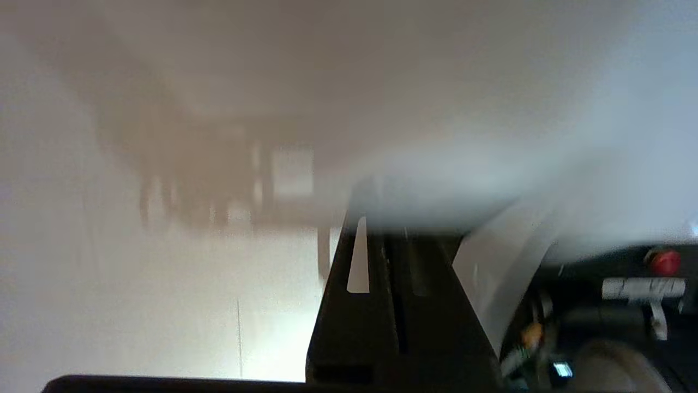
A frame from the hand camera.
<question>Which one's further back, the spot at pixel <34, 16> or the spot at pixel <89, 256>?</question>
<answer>the spot at pixel <89, 256></answer>
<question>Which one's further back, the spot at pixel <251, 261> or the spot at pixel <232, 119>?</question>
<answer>the spot at pixel <251, 261></answer>
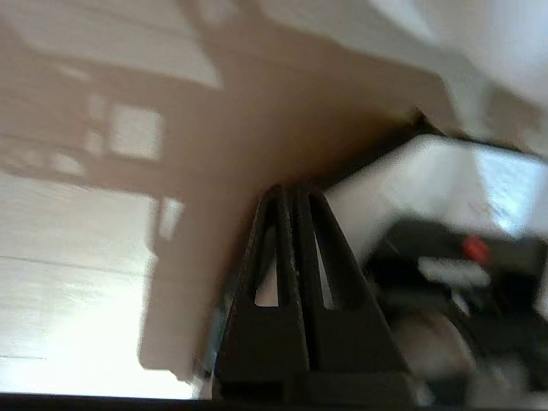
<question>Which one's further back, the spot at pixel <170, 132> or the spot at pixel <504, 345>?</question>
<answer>the spot at pixel <170, 132></answer>
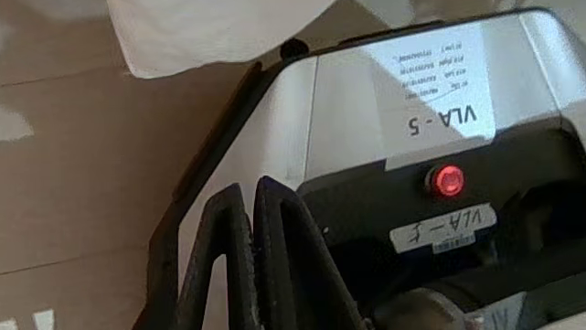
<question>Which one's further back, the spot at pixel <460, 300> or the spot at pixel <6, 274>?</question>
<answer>the spot at pixel <6, 274></answer>
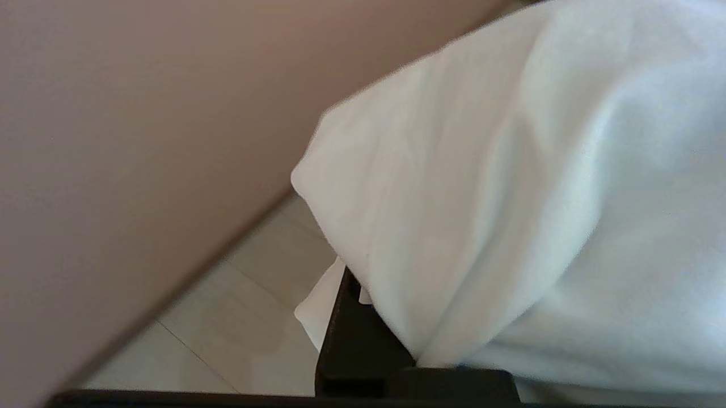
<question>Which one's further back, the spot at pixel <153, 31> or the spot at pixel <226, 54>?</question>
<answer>the spot at pixel <226, 54></answer>
